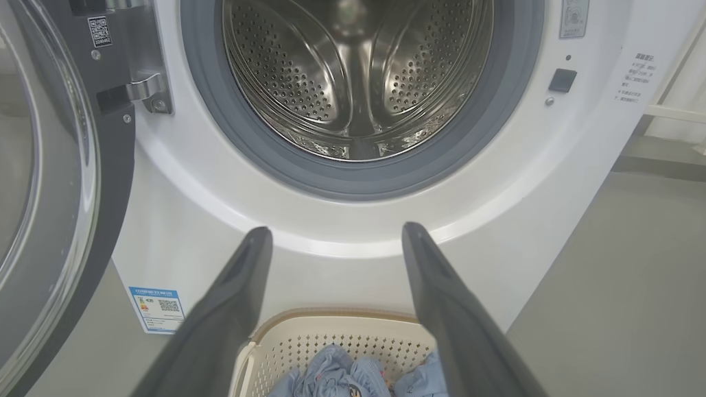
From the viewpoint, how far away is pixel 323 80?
0.65 m

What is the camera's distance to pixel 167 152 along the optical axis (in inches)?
14.09

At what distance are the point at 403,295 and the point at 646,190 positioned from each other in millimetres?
1197

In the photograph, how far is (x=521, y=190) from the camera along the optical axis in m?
0.40

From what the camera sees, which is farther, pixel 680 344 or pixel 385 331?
pixel 680 344

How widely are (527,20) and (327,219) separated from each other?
0.29m

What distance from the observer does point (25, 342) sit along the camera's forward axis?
16.4 cm

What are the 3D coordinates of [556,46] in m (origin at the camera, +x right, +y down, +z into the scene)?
(0.197, -0.147, 0.324)

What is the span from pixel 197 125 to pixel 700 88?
167.5 centimetres

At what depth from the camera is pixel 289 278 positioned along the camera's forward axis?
1.496ft

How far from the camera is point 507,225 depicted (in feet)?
1.39

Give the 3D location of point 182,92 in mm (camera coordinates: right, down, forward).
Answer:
(-169, -105, 327)

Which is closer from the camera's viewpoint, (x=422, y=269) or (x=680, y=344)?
(x=422, y=269)

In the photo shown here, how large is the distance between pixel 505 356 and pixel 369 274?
0.40 meters

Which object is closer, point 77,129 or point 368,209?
point 77,129

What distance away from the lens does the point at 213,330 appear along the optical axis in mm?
70

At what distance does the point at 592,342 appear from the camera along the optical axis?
2.099 ft

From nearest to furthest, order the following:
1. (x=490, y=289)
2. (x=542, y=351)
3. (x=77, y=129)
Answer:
(x=77, y=129)
(x=490, y=289)
(x=542, y=351)

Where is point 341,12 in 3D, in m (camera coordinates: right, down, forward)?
(-0.021, -0.329, 0.591)

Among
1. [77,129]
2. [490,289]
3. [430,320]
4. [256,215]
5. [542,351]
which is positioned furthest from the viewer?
[542,351]

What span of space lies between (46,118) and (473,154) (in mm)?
372

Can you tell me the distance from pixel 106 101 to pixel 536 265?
52.7 cm

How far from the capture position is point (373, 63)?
63.6 centimetres
